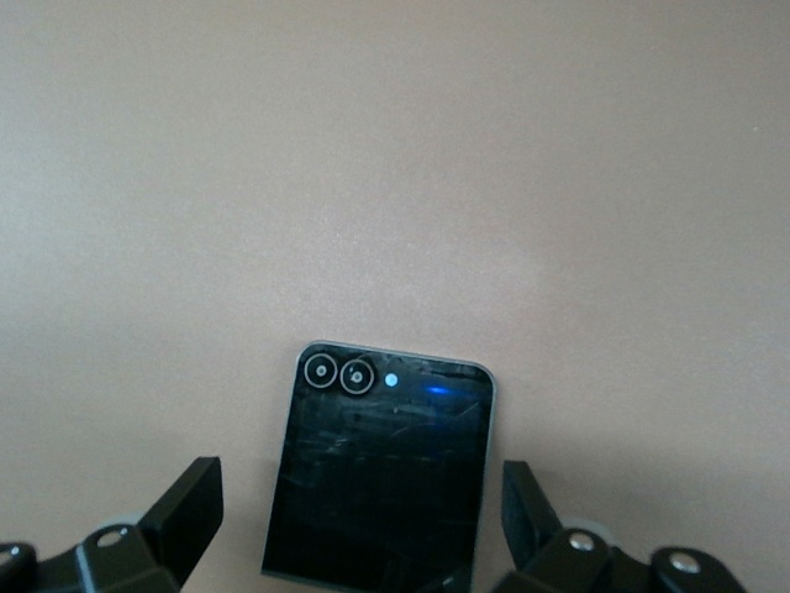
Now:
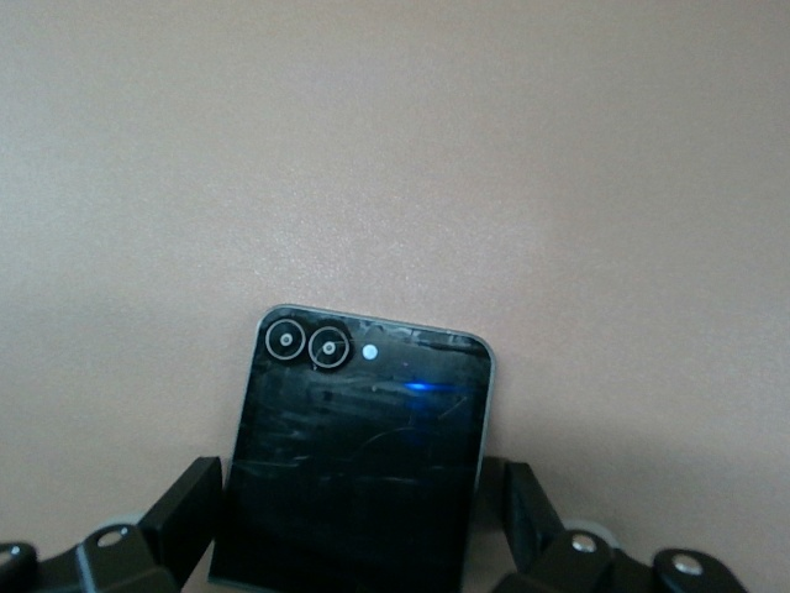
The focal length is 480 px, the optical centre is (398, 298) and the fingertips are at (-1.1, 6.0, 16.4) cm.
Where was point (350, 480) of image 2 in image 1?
[377, 488]
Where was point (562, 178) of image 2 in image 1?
[551, 225]
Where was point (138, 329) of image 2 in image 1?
[191, 360]
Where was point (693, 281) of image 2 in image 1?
[666, 312]
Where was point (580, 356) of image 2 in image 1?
[570, 379]
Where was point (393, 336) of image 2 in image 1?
[410, 366]
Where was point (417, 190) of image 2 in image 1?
[428, 239]
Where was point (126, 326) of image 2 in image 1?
[178, 357]
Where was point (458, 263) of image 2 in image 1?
[464, 301]
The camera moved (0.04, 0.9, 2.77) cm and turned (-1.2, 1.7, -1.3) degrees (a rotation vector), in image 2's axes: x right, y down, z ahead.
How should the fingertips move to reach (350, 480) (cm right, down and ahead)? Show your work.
In image 1: (377, 488)
Lens distortion: small
Without the rotation = (377, 488) rotated by (1.2, -1.7, 1.3) degrees = (359, 476)
Parallax in x = 359 - 350 = 9 px, too small to triangulate
Depth: about 13.9 cm
Right of the camera = (x - centre x) * depth / focal length = (350 - 398) * 13.9 / 480 = -1.4 cm
Down from the camera = (y - centre y) * depth / focal length = (480 - 298) * 13.9 / 480 = 5.3 cm
From the fingertips = (right, down, depth) - fingertips = (-1.4, 5.3, 13.9) - (-1.1, 6.0, 16.4) = (-0.3, -0.7, -2.5) cm
If I closed now, would that point be between the fingertips? yes
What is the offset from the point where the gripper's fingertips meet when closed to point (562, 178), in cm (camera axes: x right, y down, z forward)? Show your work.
In image 1: (551, 225)
Lens distortion: small
Without the rotation = (551, 225) rotated by (1.2, -1.7, 1.3) degrees = (538, 219)
Parallax in y = 219 - 178 = 41 px
Pixels from centre = 219 - 298 = -79 px
Depth = (focal length * move down - pixels from centre * move ahead) / parallax = (480 * 0.9 - (-79) * 2.77) / 41 = (432 - (-218.83)) / 41 = 650.83 / 41 = 15.9 cm
Right of the camera = (x - centre x) * depth / focal length = (562 - 398) * 15.9 / 480 = 5.4 cm
Down from the camera = (y - centre y) * depth / focal length = (178 - 298) * 15.9 / 480 = -4.0 cm
From the fingertips = (right, down, depth) - fingertips = (5.4, -4.0, 15.9) - (-1.1, 6.0, 16.4) = (6.5, -10.0, -0.5) cm
If I closed now, would that point be between the fingertips? no
